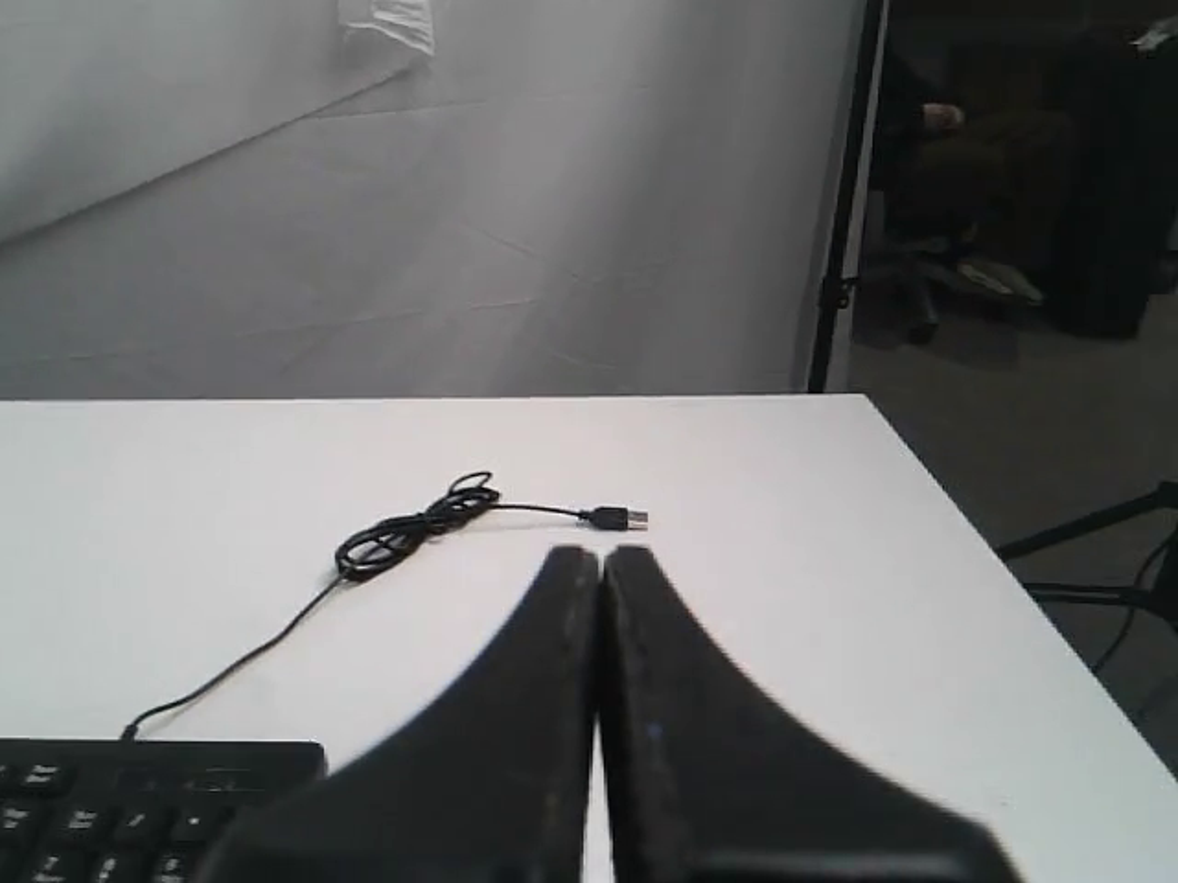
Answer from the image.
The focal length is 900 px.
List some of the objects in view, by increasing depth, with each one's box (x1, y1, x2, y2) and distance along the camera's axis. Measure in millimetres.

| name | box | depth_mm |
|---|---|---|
| black keyboard | [0, 740, 326, 883] | 317 |
| black USB cable | [121, 471, 648, 741] | 487 |

